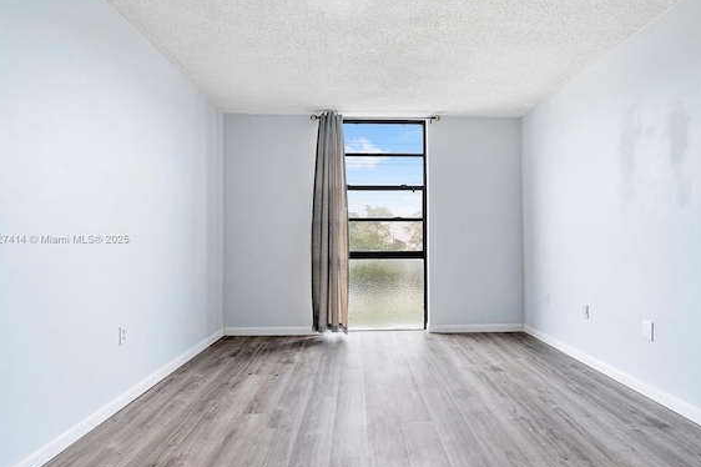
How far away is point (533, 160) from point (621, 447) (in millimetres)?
3107

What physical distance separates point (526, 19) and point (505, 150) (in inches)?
87.9

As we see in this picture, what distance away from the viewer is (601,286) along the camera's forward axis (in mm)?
3169

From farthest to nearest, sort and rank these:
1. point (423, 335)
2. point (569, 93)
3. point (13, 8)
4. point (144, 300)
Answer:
point (423, 335), point (569, 93), point (144, 300), point (13, 8)

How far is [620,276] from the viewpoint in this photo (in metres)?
2.93

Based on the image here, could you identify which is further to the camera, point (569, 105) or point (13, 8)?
point (569, 105)

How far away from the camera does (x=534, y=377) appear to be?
3.01 m

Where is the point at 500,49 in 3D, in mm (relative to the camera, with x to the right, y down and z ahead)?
(1097, -1337, 3024)

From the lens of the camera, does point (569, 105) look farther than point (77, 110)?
Yes

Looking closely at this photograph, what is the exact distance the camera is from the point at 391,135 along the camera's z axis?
483cm

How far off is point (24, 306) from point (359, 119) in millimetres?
3629

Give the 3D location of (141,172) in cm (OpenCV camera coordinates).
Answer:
(-142, -41, 292)

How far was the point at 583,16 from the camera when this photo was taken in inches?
102

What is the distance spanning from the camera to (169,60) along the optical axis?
3314 mm

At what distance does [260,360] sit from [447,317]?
2.12 metres

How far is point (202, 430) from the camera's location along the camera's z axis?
89.2 inches

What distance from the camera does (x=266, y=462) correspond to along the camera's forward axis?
75.4 inches

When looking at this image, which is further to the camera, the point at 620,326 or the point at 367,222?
the point at 367,222

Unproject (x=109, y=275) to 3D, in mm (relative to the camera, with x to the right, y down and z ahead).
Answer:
(-1407, 246, 2506)

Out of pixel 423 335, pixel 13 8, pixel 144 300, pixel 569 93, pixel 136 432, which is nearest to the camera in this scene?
pixel 13 8

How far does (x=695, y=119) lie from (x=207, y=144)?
3856 millimetres

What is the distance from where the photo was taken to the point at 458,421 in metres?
2.30

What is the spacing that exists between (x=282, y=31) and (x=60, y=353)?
2268mm
